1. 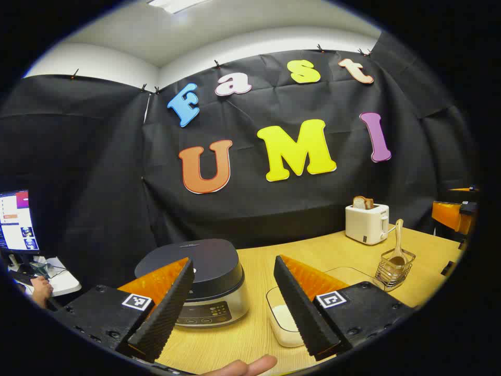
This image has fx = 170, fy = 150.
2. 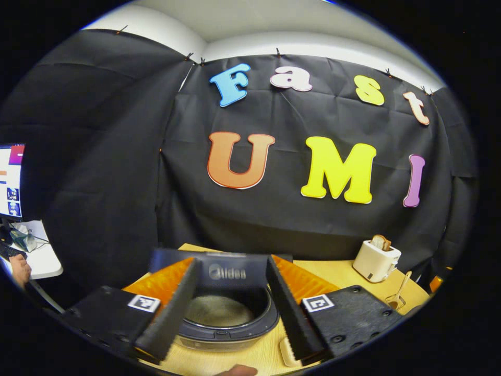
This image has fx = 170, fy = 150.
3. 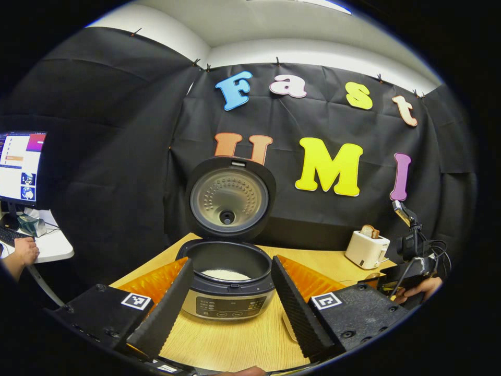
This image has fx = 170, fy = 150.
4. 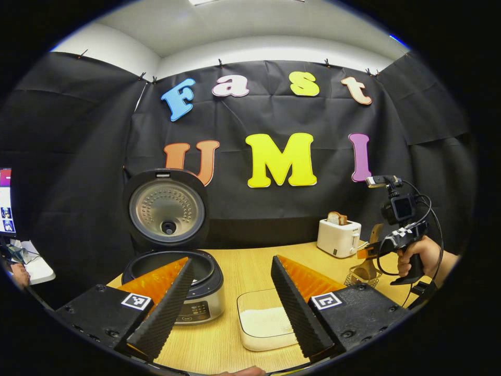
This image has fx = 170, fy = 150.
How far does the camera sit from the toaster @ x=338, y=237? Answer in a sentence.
Its depth is about 554 millimeters.
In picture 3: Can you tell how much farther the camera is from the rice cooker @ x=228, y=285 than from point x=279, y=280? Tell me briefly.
Around 100 millimeters deeper.
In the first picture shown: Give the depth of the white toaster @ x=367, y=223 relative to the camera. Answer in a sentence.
It's about 481 millimeters away.
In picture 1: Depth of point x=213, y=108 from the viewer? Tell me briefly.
Somewhere near 833 millimeters.
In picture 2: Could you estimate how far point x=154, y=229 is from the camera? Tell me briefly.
781 millimeters.
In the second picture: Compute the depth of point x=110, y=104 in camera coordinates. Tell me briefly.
About 471 millimeters from the camera.
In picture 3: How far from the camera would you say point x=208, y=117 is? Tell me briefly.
Approximately 890 millimeters.
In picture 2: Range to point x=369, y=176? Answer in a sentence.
The depth is 577 millimeters.
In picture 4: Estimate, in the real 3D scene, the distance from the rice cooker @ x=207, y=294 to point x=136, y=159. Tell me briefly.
892 millimeters or so.
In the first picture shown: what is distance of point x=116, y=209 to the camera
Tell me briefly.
About 678 millimeters.
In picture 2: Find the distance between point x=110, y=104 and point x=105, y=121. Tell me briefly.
Estimated: 100 millimeters.
